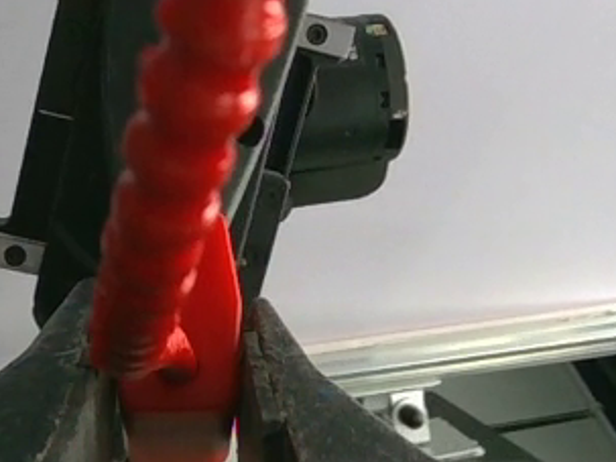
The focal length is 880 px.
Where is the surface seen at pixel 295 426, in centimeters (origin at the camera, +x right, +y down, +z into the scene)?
(-0.1, 1.9, 8.7)

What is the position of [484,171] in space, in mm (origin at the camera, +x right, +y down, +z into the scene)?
(154, -53, 805)

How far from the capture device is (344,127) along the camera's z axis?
1.044ft

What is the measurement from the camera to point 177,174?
80 millimetres

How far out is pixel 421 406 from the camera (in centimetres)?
94.9

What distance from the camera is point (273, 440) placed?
3.30 inches

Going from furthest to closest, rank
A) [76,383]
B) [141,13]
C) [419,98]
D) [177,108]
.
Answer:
[419,98], [141,13], [76,383], [177,108]

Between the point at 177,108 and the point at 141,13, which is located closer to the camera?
the point at 177,108

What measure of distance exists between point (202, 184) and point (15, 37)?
1.910ft

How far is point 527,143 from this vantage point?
0.79 m

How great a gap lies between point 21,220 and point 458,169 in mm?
599

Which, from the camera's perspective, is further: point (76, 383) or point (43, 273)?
point (43, 273)

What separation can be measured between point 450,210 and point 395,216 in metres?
0.05

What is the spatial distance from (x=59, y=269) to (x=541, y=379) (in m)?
3.45

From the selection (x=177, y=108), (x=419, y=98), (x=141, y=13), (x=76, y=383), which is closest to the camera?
(x=177, y=108)

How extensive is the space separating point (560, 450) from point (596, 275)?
2585 millimetres

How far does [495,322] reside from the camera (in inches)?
37.81

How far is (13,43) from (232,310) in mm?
554

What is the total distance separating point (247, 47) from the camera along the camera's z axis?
7.3cm

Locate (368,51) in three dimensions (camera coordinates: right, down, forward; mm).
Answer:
(21, -64, 318)

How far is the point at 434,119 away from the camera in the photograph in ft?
2.46

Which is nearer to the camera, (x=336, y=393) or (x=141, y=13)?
(x=336, y=393)

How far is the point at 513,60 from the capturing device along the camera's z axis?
0.72m
